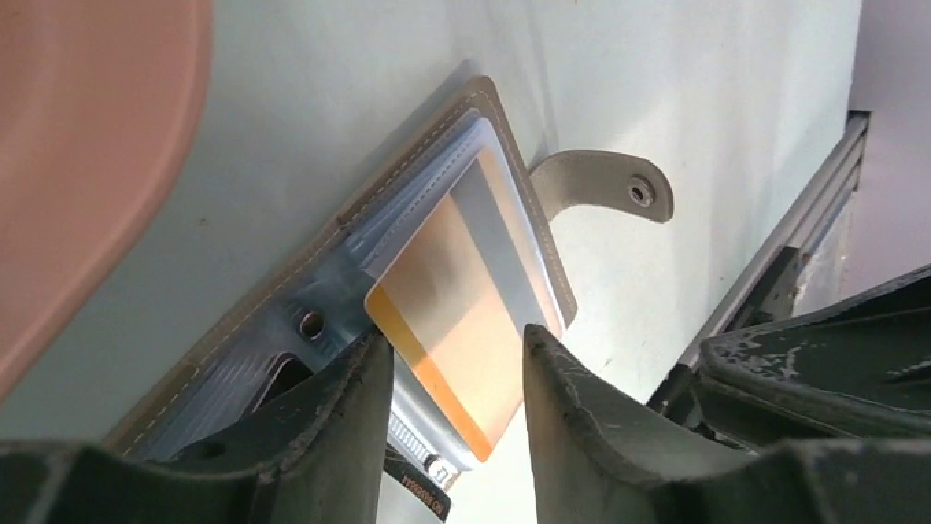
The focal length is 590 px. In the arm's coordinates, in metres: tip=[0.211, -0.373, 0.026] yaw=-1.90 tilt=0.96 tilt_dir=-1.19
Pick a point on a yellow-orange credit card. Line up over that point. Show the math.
Yellow-orange credit card: pixel (454, 305)
Where the gripper would land: (431, 326)
Offset right in the image ~ 0.009 m
Offset up in the image ~ 0.003 m
Image right, in the arm's axes = (cos(yaw), sin(yaw)) = (cos(-1.90), sin(-1.90)) = (-0.323, -0.946)
Image up, in the arm's axes = (-sin(yaw), cos(yaw)) = (0.946, -0.323)
Move = offset right * image right + offset up * image up = 0.009 * (-0.323, -0.946) + 0.003 * (0.946, -0.323) = (0.000, -0.009) m
New position = tip + move = (0.211, -0.373) + (0.000, -0.009) = (0.211, -0.382) m
Length of the move = sqrt(0.000**2 + (-0.009)**2) = 0.009 m
Already lined up (within 0.02 m)? 0.009 < 0.02, so yes
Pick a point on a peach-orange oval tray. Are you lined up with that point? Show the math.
Peach-orange oval tray: pixel (40, 139)
Where the gripper would land: (431, 326)
Offset right in the image ~ -0.077 m
Offset up in the image ~ 0.055 m
Image right, in the arm's axes = (cos(yaw), sin(yaw)) = (cos(-1.90), sin(-1.90)) = (-0.323, -0.946)
Image up, in the arm's axes = (-sin(yaw), cos(yaw)) = (0.946, -0.323)
Move = offset right * image right + offset up * image up = -0.077 * (-0.323, -0.946) + 0.055 * (0.946, -0.323) = (0.077, 0.055) m
New position = tip + move = (0.211, -0.373) + (0.077, 0.055) = (0.288, -0.318) m
Length of the move = sqrt(0.077**2 + 0.055**2) = 0.095 m
Lined up (within 0.02 m)? 0.095 >= 0.02, so no
